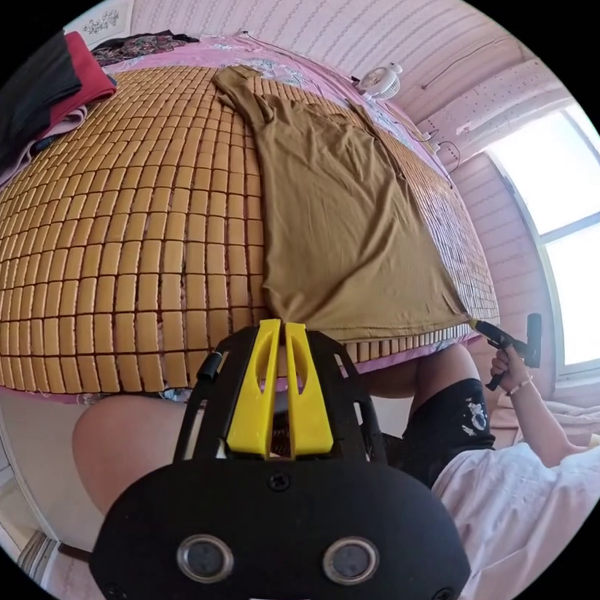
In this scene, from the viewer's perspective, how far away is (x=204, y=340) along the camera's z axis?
0.801ft

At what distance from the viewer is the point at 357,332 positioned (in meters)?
0.365

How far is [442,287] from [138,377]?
0.786 metres

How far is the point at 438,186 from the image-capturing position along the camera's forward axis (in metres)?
0.994

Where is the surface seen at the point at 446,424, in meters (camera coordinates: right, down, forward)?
(0.406, 0.322, 0.406)

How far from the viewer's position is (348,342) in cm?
34.6

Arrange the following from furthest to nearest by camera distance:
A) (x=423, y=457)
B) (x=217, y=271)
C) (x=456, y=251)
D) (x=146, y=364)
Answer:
(x=456, y=251)
(x=423, y=457)
(x=217, y=271)
(x=146, y=364)

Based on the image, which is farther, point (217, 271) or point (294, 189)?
point (294, 189)

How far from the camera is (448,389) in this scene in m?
0.496

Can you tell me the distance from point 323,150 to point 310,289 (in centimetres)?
43.7

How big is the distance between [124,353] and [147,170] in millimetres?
308

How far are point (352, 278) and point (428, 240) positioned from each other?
17.55 inches

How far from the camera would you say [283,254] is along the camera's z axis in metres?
0.339

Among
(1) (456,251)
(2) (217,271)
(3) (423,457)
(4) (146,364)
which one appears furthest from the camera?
(1) (456,251)

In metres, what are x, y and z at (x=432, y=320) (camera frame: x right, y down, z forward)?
(0.374, 0.049, 0.508)

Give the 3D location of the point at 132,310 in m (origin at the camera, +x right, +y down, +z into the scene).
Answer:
(-0.212, 0.009, 0.207)

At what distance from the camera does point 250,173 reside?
1.163 ft

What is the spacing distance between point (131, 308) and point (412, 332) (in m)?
0.544

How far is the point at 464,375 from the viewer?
509mm

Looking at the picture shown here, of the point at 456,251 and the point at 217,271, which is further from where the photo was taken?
the point at 456,251

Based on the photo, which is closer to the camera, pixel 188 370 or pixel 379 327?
pixel 188 370

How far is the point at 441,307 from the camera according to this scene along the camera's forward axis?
0.552 meters

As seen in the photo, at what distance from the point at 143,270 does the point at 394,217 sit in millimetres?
617
